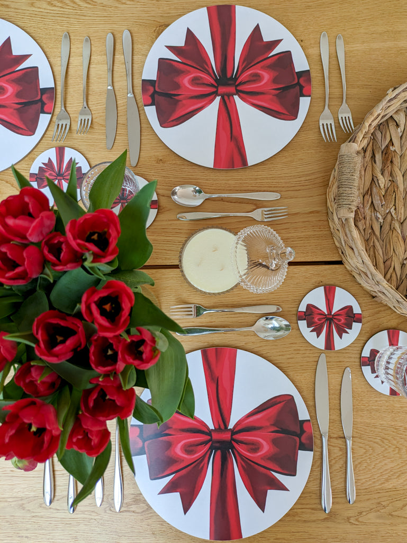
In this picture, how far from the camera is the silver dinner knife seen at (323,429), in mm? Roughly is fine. 726
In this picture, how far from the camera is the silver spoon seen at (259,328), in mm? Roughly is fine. 731
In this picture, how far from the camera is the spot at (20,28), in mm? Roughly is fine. 770
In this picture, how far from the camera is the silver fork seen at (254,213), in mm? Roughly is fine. 745
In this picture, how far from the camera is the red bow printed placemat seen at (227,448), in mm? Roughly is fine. 727
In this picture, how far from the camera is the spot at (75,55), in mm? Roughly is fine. 770
